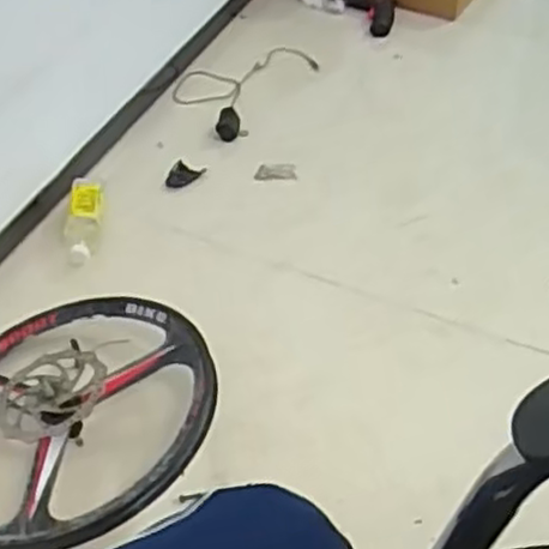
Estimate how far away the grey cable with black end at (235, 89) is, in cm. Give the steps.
Endpoints: (217, 138), (313, 58)
Real size ≈ 24.9 cm
Size in pixels = √((313 − 217)² + (138 − 58)²) = 125 px
Focal length ≈ 850 px
Distance from the camera = focal length × real size / size in pixels = 850 × 24.9 / 125 = 169.3 cm
